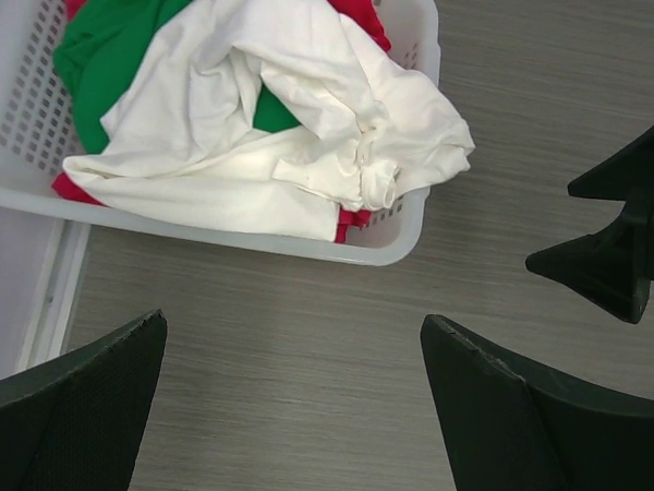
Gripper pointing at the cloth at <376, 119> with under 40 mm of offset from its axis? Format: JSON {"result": false}
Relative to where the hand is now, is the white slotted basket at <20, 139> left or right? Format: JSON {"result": "left"}
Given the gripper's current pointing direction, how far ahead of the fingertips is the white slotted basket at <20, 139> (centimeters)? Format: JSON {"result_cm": 21.9}
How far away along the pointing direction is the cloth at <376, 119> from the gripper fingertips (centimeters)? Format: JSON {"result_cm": 20.2}
